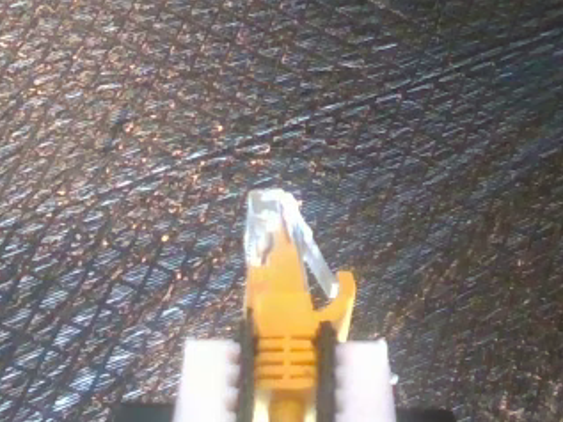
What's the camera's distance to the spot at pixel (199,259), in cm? 35.3 centimeters
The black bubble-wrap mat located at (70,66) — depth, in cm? 35.5 centimeters
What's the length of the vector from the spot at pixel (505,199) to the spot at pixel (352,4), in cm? 8.7 centimeters
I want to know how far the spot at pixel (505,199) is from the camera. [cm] 37.9 centimeters
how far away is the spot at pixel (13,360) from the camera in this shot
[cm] 33.8 centimeters
